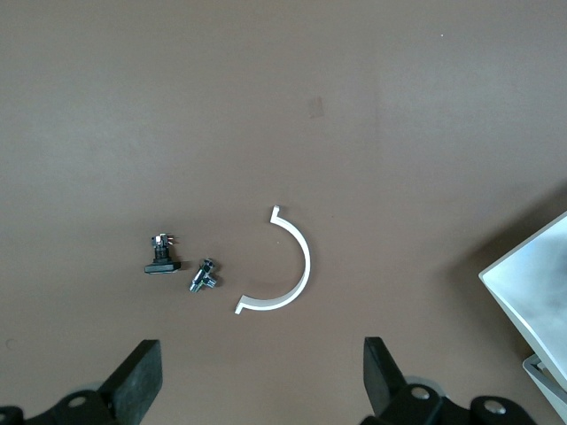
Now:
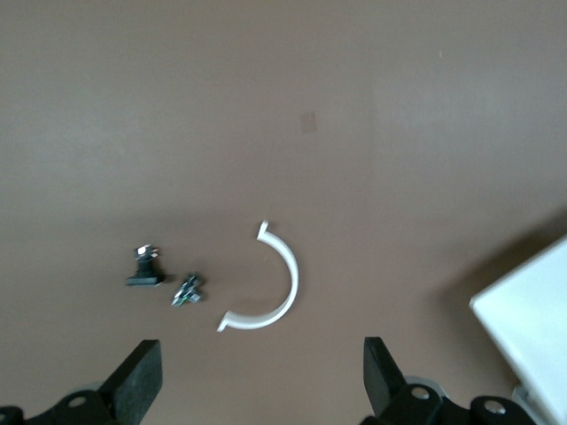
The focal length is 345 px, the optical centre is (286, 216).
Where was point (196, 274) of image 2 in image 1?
[211, 260]
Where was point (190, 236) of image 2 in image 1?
[204, 223]
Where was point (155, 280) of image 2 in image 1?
[172, 267]
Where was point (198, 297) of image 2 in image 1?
[214, 283]
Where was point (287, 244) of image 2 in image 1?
[299, 227]
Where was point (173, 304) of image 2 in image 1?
[190, 289]
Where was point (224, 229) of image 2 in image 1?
[237, 215]
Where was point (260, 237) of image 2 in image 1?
[272, 221]
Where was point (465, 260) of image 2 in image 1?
[472, 236]
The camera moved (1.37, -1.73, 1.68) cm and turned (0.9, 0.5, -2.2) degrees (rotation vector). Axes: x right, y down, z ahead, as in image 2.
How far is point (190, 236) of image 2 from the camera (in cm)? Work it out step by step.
Same point in image 1: (204, 223)
Lens distortion: small
With the camera's turn undone = (204, 223) rotated by (-0.9, -0.5, 2.2) degrees = (200, 225)
Shift in y = 225 - 236 = -11 px
Pixels from centre = 225 - 216 = 9 px
Depth = (focal length · move down - pixels from centre · move ahead) / shift = (345 · (-1.73) - 9 · 1.68) / (-11) = (-596.85 - 15.12) / (-11) = -611.97 / (-11) = 55.6 cm
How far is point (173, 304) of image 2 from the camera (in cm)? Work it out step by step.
Same point in image 1: (190, 289)
Lens distortion: small
With the camera's turn undone = (190, 289) rotated by (-0.9, -0.5, 2.2) degrees = (184, 291)
Shift in y = 291 - 304 = -13 px
Pixels from centre = 291 - 216 = 75 px
Depth = (focal length · move down - pixels from centre · move ahead) / shift = (345 · (-1.73) - 75 · 1.68) / (-13) = (-596.85 - 126) / (-13) = -722.85 / (-13) = 55.6 cm
